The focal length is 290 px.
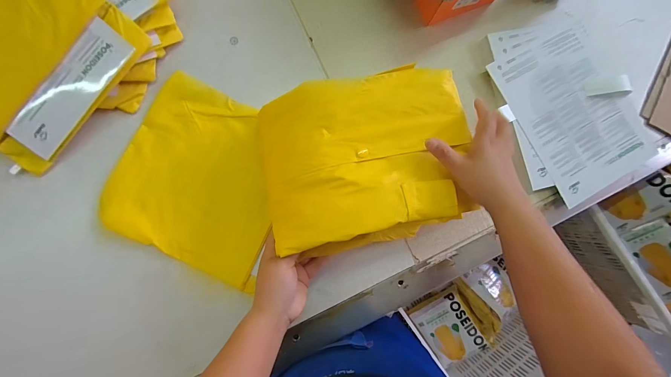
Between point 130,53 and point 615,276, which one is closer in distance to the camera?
point 130,53

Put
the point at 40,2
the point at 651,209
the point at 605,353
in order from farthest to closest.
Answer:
the point at 651,209 > the point at 40,2 > the point at 605,353

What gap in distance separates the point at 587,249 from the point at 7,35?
177.2 centimetres

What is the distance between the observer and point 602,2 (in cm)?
61.0

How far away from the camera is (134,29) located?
42.7 centimetres

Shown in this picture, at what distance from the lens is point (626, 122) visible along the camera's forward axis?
52.7 cm

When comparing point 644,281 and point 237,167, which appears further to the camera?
point 644,281

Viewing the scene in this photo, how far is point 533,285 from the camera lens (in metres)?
0.305

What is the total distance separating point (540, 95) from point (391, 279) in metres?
0.412

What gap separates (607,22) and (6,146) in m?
1.092

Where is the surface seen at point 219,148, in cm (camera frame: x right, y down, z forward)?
(-18.6, -6.4, 46.5)

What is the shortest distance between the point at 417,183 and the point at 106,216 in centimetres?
45.1

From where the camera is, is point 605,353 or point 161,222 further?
point 161,222

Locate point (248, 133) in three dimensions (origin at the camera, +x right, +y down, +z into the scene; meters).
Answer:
(-0.140, -0.090, 0.470)

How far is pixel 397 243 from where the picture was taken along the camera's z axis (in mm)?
476

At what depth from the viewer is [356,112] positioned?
37.7 centimetres

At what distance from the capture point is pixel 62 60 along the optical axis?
0.418 m

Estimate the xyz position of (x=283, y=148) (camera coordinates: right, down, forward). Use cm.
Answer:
(-6.8, -5.2, 37.8)

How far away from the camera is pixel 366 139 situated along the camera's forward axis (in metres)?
0.372

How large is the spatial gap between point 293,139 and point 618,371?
39.1cm

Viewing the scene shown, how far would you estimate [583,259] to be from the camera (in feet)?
4.058

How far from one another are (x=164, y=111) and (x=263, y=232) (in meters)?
0.249

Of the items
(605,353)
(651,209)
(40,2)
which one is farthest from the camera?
(651,209)
